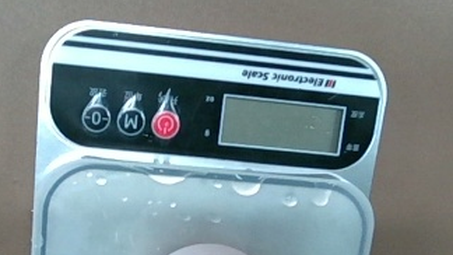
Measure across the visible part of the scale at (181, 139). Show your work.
Actual span ≈ 14.4 cm
Edge pixels: (34, 226), (369, 245)
Apparent span = √((369 − 34)² + (245 − 226)²) = 336 px
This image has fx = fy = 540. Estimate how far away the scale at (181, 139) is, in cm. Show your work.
Distance = focal length × actual span ÷ apparent span = 540 × 14.4 ÷ 336 = 23.1 cm
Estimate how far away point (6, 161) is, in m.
0.246
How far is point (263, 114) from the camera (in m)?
0.231
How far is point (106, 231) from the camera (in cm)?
22.4
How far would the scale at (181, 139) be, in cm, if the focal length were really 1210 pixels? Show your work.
Distance = focal length × actual span ÷ apparent span = 1210 × 14.4 ÷ 336 = 51.9 cm
